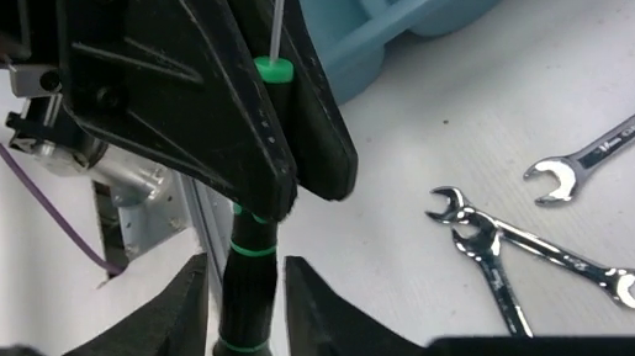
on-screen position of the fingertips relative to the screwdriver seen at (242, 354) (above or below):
above
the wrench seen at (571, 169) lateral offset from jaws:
right: 22.1 cm
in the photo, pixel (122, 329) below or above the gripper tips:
below
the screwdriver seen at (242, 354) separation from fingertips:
2.6 cm
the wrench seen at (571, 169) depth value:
32.7 cm
